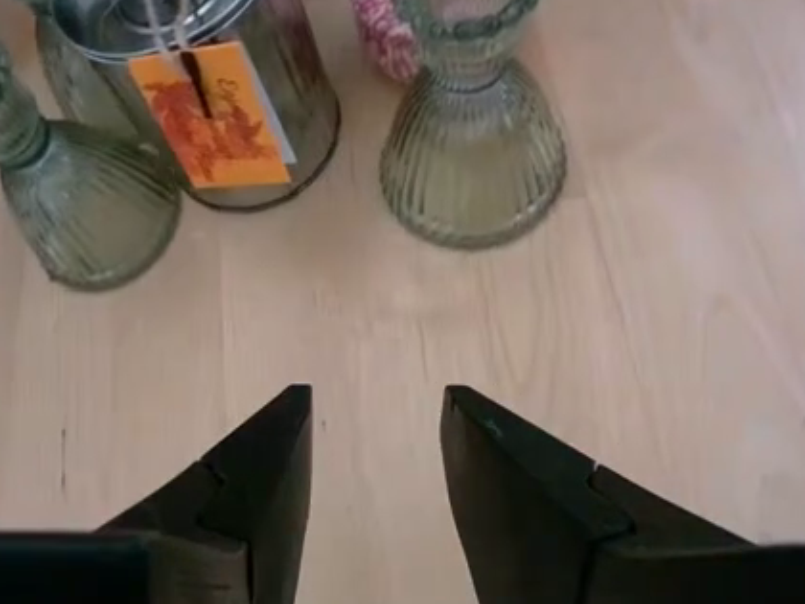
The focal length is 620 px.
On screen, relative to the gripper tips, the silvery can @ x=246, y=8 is higher.
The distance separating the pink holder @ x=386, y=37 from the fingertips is 6.7in.
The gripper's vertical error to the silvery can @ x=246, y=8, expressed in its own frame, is 3.0in up.
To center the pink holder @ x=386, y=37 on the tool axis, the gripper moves 0.6in to the right and 2.7in up.
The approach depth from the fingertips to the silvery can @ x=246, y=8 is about 4.4in.
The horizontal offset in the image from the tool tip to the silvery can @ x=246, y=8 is 1.3in to the left.
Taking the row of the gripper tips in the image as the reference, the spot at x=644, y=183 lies above it.
